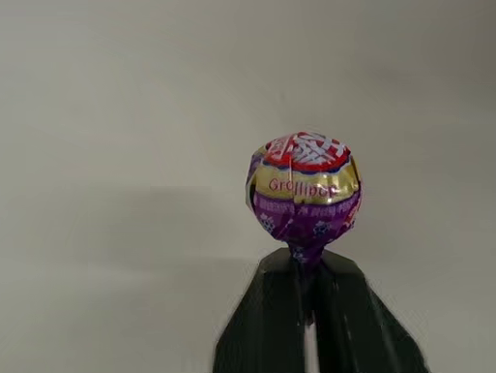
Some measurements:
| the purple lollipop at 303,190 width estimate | 2.8 cm |
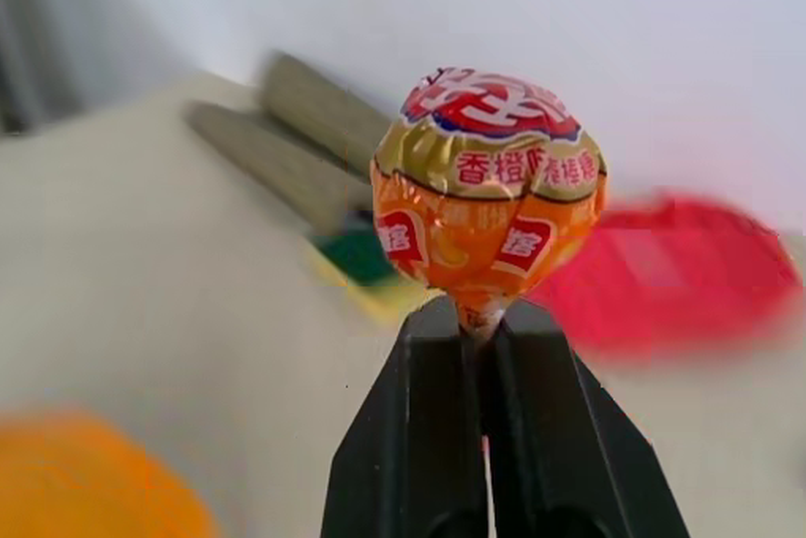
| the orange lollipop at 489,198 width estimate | 3.1 cm |
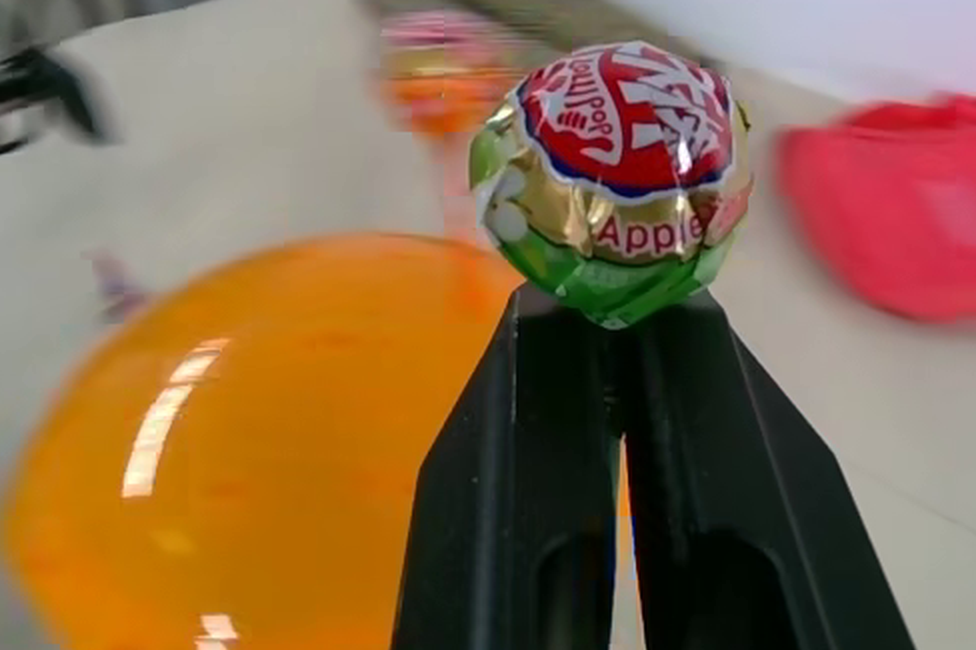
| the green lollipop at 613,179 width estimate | 2.6 cm |
